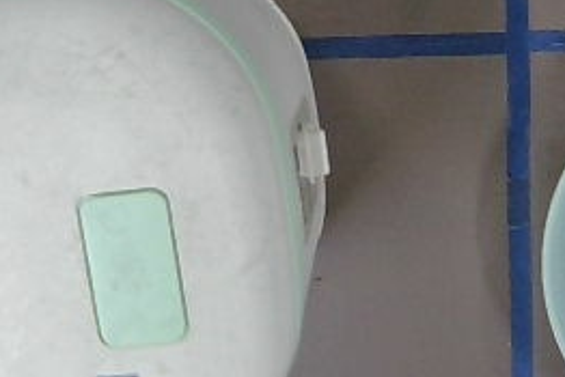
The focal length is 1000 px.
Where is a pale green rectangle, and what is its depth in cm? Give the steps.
Pixel: (128, 233)
Endpoints: (121, 193), (145, 346)
Apparent size = sqrt((145 - 121)**2 + (346 - 193)**2) = 155 px
True size ~ 4.5 cm
Distance = focal length * true size / apparent size = 1000 * 4.5 / 155 = 29.0 cm
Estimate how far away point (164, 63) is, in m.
0.278
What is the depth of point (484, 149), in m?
0.451
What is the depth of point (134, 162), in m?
0.276
